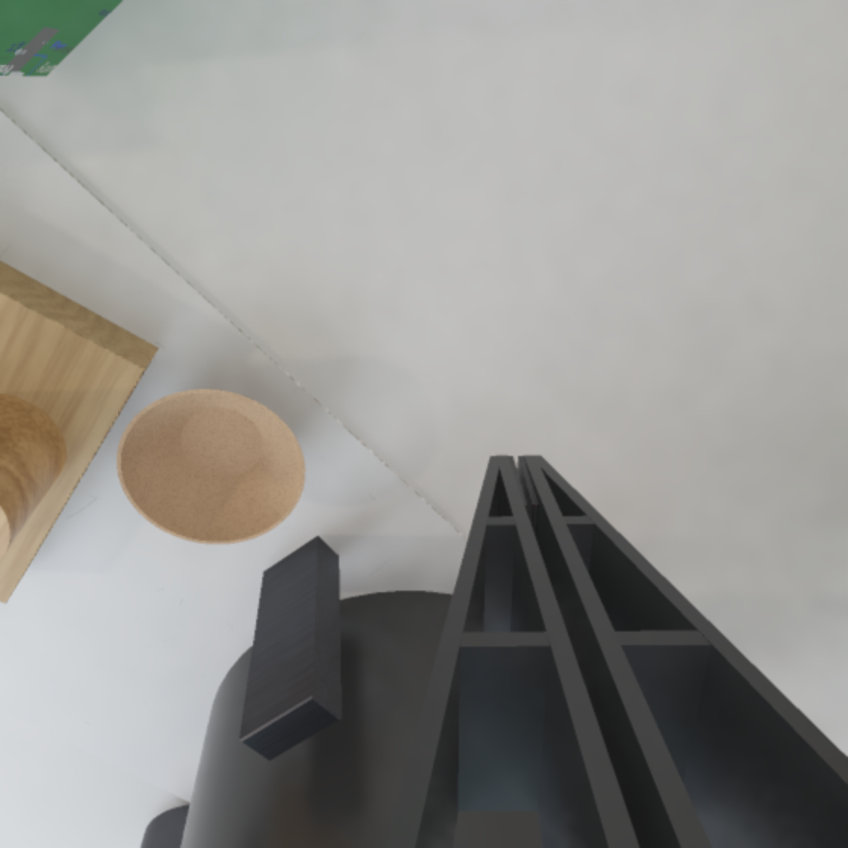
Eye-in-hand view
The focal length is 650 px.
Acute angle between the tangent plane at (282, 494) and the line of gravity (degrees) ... 34°
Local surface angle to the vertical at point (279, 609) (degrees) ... 0°
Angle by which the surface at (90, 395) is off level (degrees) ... 0°
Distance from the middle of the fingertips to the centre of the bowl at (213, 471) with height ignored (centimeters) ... 14 centimeters
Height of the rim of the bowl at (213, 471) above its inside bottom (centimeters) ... 3 centimeters
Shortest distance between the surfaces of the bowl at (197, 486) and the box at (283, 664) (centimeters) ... 4 centimeters
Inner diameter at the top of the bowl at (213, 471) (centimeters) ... 8 centimeters
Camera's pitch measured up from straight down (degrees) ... 29°
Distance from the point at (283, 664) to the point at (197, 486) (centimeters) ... 10 centimeters
